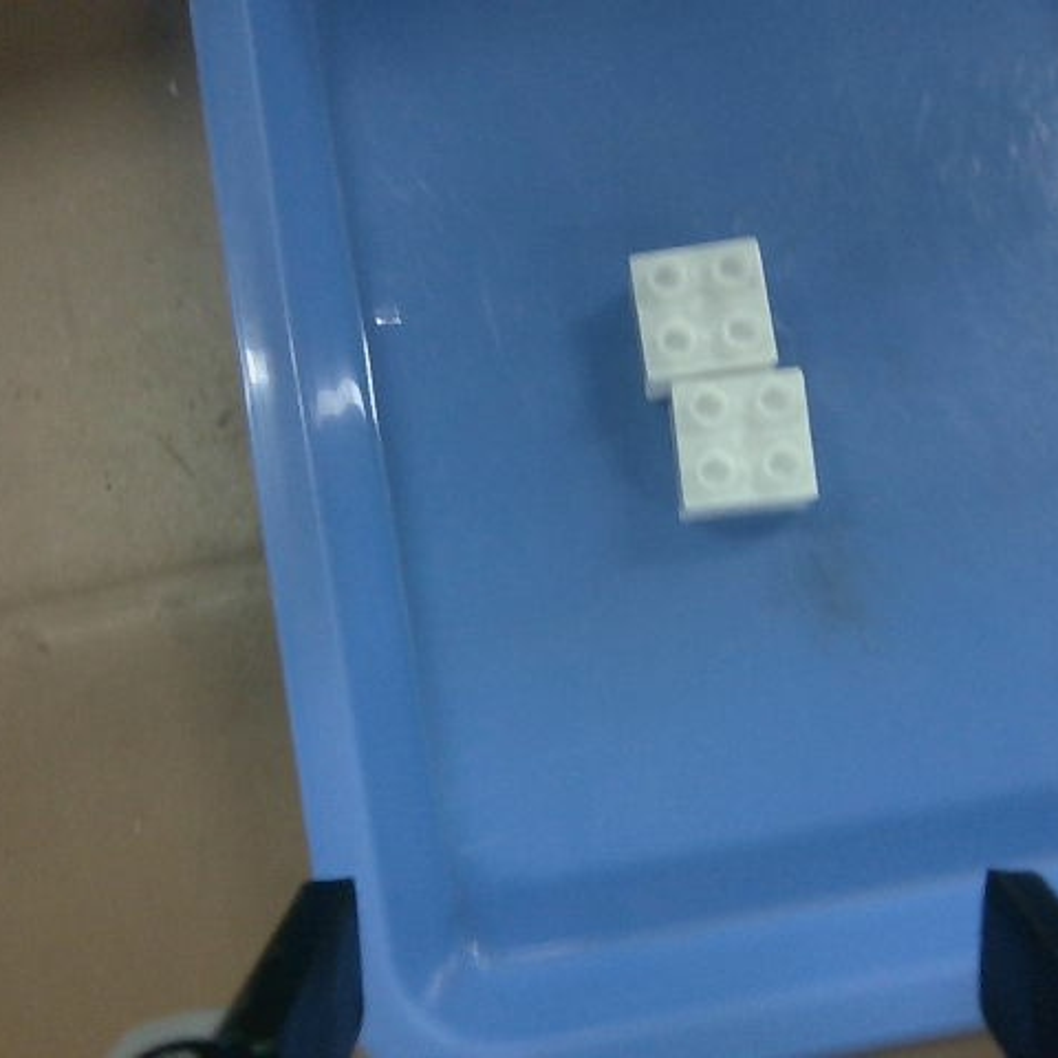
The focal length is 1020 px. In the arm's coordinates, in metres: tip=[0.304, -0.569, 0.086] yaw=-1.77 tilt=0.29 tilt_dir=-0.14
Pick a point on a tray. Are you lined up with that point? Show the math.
Tray: at (664, 787)
Going straight down, the gripper lands at: (647, 841)
Error right in the image ~ 0.004 m
Error up in the image ~ 0.013 m
Image right, in the arm's axes = (cos(yaw), sin(yaw)) = (cos(-1.77), sin(-1.77)) = (-0.198, -0.980)
Image up, in the arm's axes = (-sin(yaw), cos(yaw)) = (0.980, -0.198)
Move = error right * image right + error up * image up = 0.004 * (-0.198, -0.980) + 0.013 * (0.980, -0.198) = (0.012, -0.006) m
Target = tip + move = (0.304, -0.569) + (0.012, -0.006) = (0.316, -0.575) m
Length of the move = sqrt(0.012**2 + (-0.006)**2) = 0.013 m
Lined up (within 0.02 m)? 0.013 < 0.02, so yes
